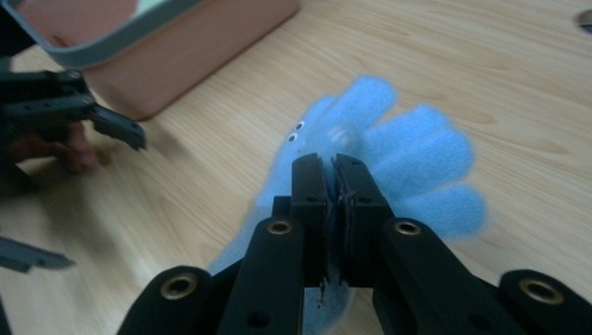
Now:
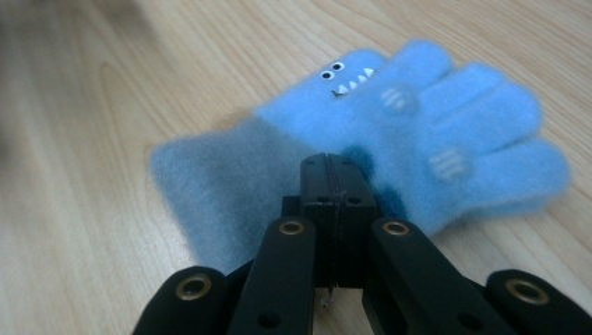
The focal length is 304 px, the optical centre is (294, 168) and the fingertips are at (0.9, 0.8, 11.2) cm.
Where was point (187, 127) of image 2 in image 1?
[225, 229]
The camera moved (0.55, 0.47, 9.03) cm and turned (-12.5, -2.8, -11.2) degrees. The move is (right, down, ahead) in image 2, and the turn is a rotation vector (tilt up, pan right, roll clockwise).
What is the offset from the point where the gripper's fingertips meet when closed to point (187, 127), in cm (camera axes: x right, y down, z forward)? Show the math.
Match in image 1: (225, 229)
Lens distortion: small
Corrected for the turn = (225, 229) rotated by (12.5, 2.8, 11.2) degrees = (237, 149)
Disparity in x = 237 − 187 = 50 px
Pixels from centre = 237 − 294 = -57 px
Depth = (focal length × move right − pixels from centre × move ahead) / disparity = (304 × 0.55 − (-57) × 9.03) / 50 = (167.2 − (-514.71)) / 50 = 681.91 / 50 = 13.6 cm
Right of the camera = (x − centre x) × depth / focal length = (187 − 294) × 13.6 / 304 = -4.8 cm
Down from the camera = (y − centre y) × depth / focal length = (127 − 168) × 13.6 / 304 = -1.8 cm
From the fingertips = (right, down, depth) − fingertips = (-4.8, -1.8, 13.6) − (0.9, 0.8, 11.2) = (-5.7, -2.6, 2.4) cm
If I closed now, would that point be between the fingertips? no
